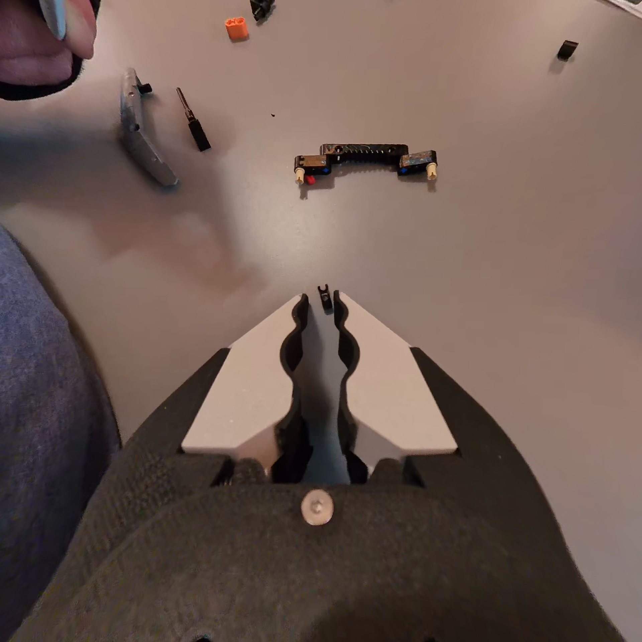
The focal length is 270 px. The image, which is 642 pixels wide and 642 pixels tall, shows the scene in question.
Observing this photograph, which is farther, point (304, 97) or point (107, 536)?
point (304, 97)

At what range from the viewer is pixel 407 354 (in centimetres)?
9.2

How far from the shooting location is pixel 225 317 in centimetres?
15.8

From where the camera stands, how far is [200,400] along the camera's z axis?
74 mm

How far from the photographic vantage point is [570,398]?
13.4 cm

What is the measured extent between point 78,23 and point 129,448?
198mm

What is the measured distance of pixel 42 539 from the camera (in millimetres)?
111

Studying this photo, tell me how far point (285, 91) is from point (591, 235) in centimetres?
21.7

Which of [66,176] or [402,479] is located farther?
[66,176]

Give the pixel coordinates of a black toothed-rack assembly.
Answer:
[364,159]

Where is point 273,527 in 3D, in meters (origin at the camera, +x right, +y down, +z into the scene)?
(-0.008, 0.036, 0.047)

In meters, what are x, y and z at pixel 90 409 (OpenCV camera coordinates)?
(-0.120, 0.046, 0.140)

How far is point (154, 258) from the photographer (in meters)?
0.171

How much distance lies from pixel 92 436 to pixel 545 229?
0.270 metres

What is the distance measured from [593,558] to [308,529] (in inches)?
6.18

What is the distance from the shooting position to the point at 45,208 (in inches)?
7.30

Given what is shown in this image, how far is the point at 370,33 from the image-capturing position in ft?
0.654

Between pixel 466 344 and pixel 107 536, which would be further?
pixel 466 344

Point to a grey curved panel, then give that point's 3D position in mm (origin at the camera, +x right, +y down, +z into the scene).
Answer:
(139,128), at (-126, -133, 187)
